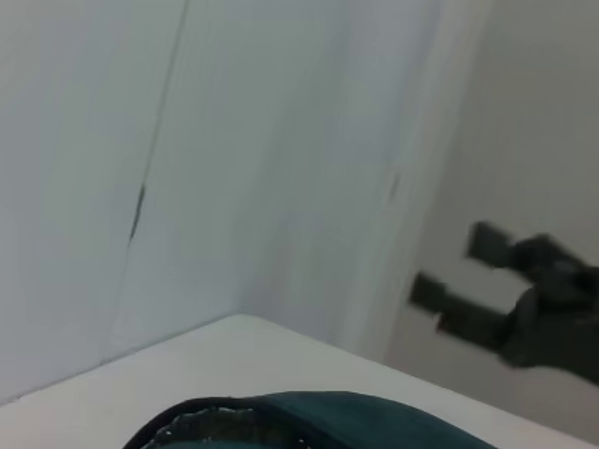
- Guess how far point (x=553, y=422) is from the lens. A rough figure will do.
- 160 cm.
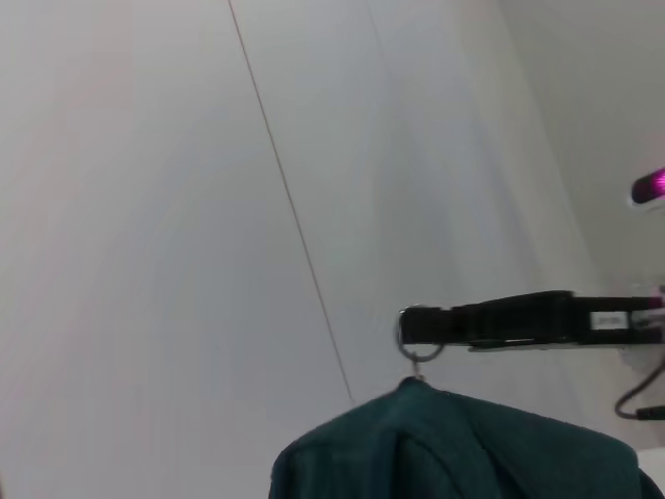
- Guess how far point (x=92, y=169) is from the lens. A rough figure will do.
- 53 cm.
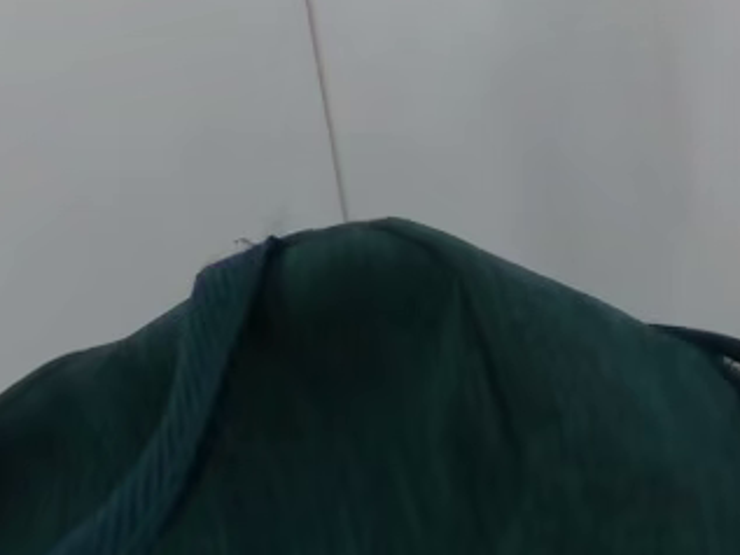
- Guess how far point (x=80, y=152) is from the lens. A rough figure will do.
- 55 cm.
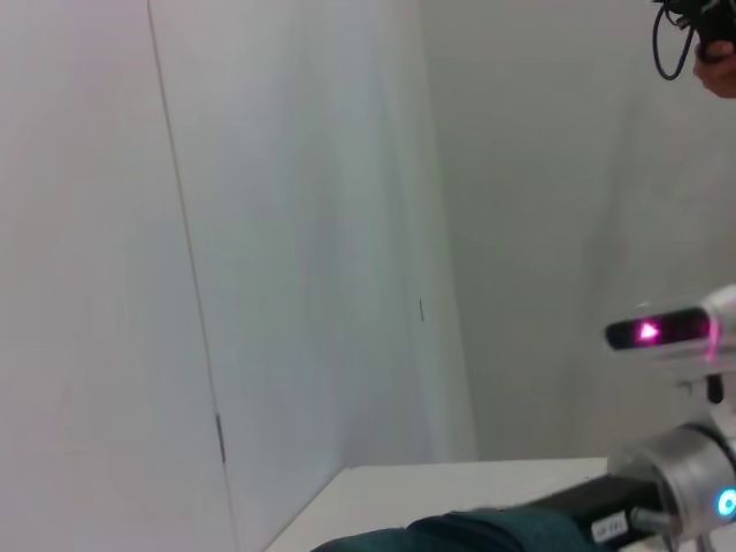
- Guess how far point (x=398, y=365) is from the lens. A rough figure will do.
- 109 cm.
